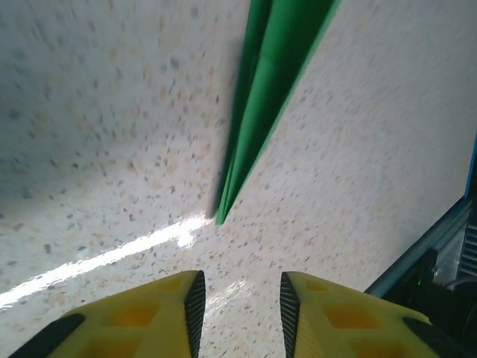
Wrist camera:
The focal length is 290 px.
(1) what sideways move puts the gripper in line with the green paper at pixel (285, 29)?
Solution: 2.5 cm to the right
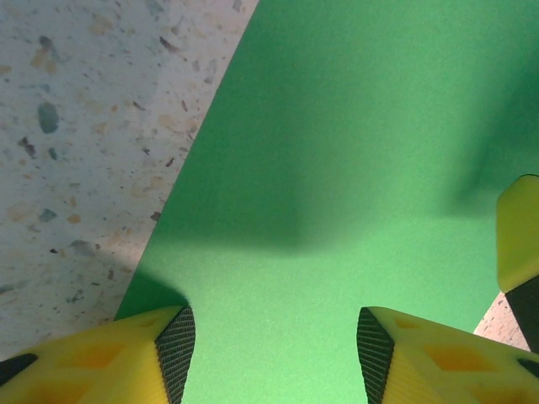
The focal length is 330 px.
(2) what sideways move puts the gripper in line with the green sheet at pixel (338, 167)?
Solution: 1.9 cm to the right
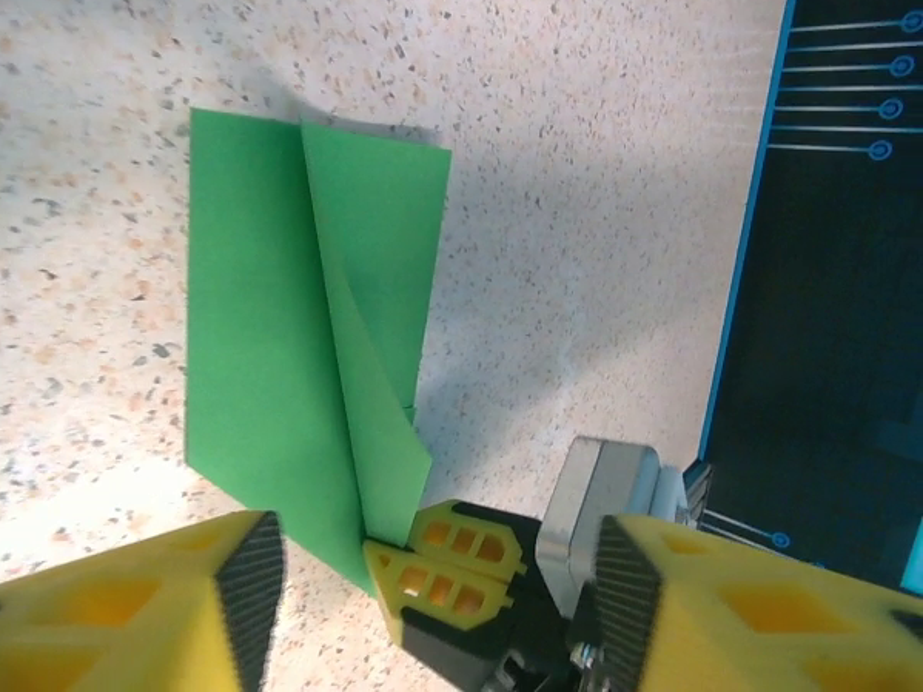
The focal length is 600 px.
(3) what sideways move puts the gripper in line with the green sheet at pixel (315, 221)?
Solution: 3.9 cm to the left
